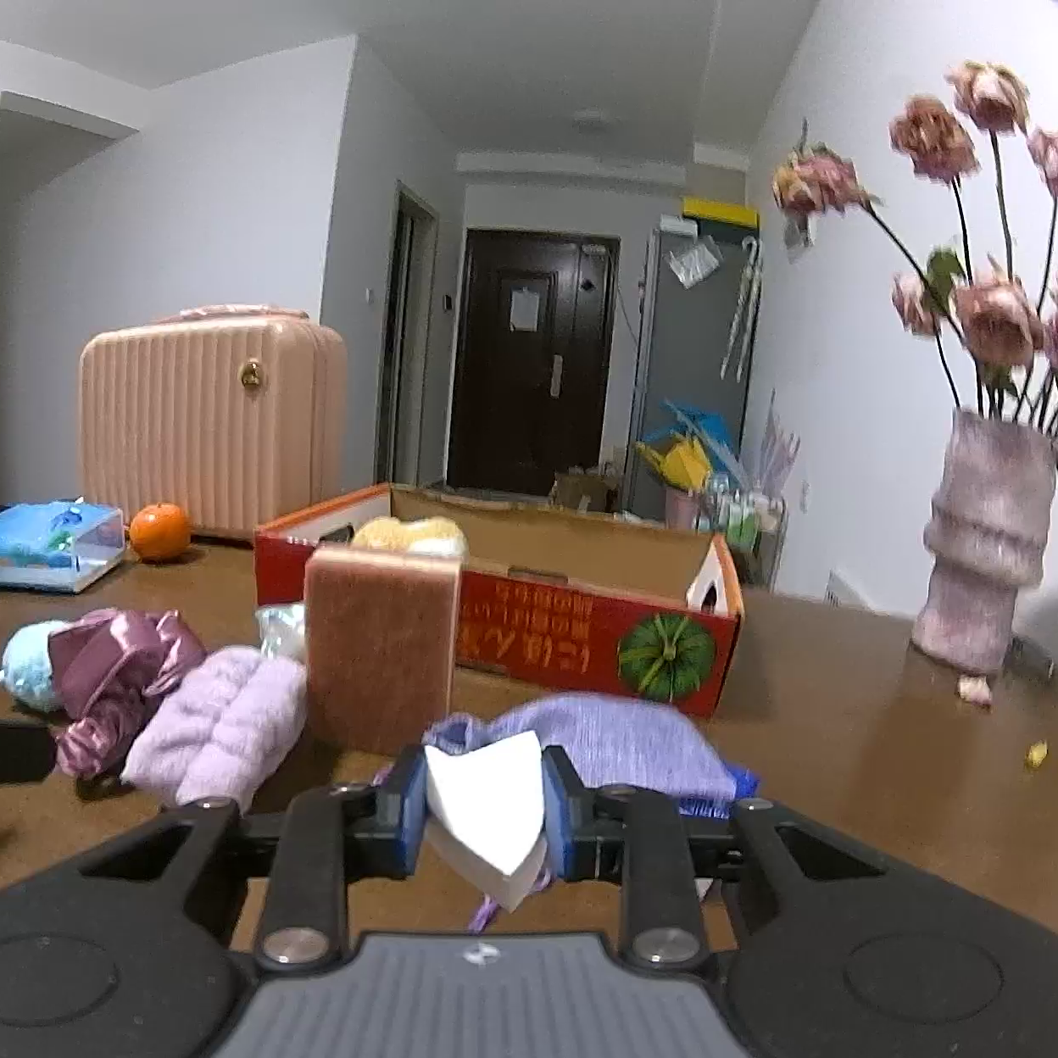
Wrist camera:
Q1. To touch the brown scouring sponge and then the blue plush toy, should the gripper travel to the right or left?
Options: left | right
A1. left

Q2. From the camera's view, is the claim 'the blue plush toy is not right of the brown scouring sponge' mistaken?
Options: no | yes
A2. no

